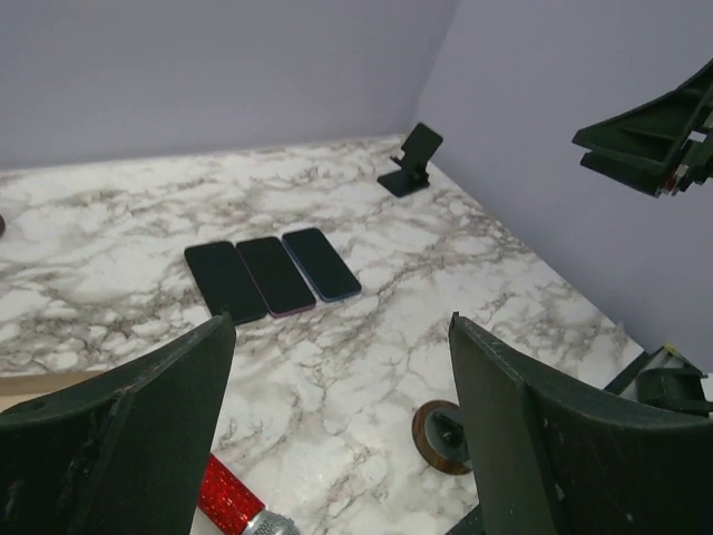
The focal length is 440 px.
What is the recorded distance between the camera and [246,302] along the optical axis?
1.906 ft

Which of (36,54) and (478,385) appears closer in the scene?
(478,385)

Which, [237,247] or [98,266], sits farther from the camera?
[237,247]

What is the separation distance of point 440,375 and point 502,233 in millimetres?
431

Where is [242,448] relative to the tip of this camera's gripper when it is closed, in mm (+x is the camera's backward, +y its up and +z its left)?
(-305, -165, 116)

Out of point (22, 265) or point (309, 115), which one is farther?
point (309, 115)

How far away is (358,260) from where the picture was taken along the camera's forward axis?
2.359ft

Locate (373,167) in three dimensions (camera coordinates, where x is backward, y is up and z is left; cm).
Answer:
(-94.9, 22.8, -3.1)

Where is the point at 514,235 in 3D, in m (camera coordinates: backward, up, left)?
(-0.929, 0.079, -0.330)

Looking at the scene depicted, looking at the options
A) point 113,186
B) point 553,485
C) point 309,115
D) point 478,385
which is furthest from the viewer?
point 309,115

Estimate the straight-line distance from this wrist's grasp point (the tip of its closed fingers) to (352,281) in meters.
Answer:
0.52

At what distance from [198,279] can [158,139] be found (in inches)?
12.34

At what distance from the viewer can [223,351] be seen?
0.458ft

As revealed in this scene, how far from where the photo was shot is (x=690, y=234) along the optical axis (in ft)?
2.39

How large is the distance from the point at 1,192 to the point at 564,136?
938mm

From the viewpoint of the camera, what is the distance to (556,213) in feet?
2.92

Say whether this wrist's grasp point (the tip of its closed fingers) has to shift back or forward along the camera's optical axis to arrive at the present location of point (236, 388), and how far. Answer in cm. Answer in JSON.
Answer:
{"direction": "forward", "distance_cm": 35.0}

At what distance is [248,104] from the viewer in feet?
2.63

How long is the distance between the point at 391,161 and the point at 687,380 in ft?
2.29

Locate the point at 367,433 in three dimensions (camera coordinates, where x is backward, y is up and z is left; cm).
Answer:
(-50.9, -18.7, -0.9)

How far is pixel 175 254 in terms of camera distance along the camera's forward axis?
2.012 ft

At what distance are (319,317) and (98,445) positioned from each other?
1.764 ft

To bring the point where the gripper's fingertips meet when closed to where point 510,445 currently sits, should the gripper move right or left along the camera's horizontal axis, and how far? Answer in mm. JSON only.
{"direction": "right", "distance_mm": 38}

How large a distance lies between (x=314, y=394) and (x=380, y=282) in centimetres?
23.4

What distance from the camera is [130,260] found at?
58.2 cm

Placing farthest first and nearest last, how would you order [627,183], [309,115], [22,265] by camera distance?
[309,115] > [22,265] > [627,183]

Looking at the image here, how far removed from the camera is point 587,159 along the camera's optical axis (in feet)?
1.55
